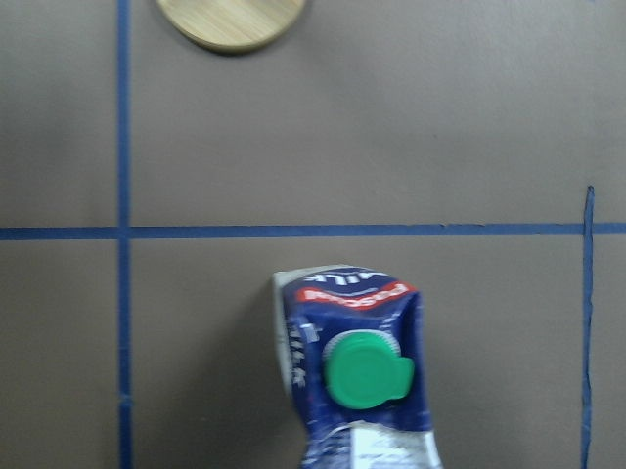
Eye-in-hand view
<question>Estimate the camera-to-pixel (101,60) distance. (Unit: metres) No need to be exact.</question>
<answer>0.36</answer>
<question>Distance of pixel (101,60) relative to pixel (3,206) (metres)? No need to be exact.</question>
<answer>0.14</answer>
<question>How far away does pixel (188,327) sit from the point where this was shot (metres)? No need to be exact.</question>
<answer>0.37</answer>
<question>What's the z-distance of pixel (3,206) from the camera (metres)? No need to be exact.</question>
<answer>0.35</answer>
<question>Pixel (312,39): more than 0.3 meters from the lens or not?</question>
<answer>Yes.</answer>
